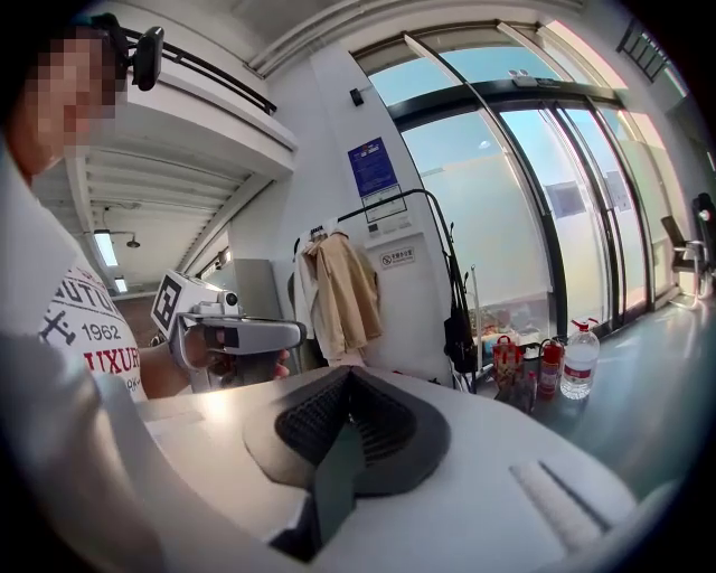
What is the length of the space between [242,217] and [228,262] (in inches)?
38.77

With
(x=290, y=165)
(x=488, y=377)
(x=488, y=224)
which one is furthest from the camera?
(x=290, y=165)

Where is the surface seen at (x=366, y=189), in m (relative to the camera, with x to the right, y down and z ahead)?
(0.082, -0.719, 1.188)

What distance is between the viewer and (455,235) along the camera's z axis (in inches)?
50.69

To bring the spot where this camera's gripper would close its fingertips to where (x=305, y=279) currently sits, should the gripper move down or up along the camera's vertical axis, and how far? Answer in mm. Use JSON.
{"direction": "up", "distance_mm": 81}

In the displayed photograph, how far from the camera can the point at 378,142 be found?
1109 millimetres

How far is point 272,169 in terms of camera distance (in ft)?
4.57

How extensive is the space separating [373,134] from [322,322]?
1487 millimetres

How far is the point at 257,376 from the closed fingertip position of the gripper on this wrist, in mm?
154

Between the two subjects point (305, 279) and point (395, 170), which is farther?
point (395, 170)

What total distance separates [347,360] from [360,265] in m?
0.67

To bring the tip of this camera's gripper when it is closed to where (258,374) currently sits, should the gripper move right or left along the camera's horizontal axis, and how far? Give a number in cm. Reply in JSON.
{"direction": "left", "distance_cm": 11.5}

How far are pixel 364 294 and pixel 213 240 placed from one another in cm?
288.4

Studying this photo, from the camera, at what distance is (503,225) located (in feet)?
3.62

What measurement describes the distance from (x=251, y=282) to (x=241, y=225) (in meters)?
1.07

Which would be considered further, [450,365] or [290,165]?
[290,165]

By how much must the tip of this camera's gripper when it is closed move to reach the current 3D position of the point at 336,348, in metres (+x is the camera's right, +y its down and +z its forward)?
(-0.092, 0.274, 0.716)

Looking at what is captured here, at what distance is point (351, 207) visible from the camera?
1.25m

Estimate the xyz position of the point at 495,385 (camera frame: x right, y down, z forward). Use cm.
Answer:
(107.7, 78.5, 97.0)

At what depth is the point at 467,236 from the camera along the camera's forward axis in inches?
49.20

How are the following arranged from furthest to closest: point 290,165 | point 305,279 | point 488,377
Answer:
point 290,165
point 488,377
point 305,279

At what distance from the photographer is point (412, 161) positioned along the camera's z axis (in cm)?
103.2

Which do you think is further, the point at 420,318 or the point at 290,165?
the point at 290,165

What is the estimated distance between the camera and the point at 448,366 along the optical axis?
107.3cm

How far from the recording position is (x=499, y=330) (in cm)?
128.9

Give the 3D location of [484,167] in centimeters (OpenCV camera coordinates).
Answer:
(114.4, -103.5, 110.1)

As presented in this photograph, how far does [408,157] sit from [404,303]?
1081 millimetres
